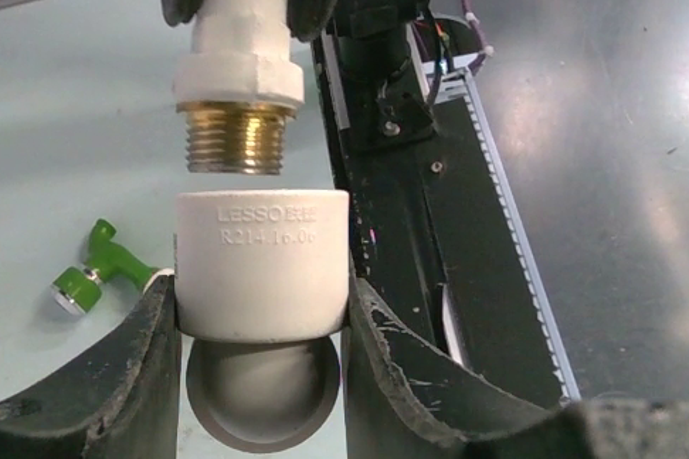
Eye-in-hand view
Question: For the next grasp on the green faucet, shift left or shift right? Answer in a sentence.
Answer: Relative to the gripper, the green faucet is on the left.

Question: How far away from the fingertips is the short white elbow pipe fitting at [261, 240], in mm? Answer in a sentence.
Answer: Distance from the claw tips to the short white elbow pipe fitting at [261, 240] is estimated at 38 millimetres.

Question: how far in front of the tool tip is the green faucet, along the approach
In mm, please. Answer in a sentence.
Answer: Along the tool axis, the green faucet sits beyond the tool tip by 224 millimetres.

